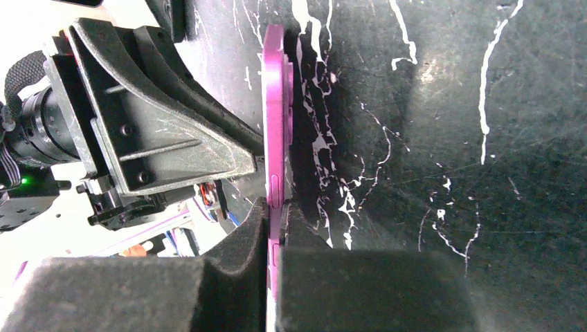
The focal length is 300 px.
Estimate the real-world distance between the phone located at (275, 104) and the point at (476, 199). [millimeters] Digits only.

74

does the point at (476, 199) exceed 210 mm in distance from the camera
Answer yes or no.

no

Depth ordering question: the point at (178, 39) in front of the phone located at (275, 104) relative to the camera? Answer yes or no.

no

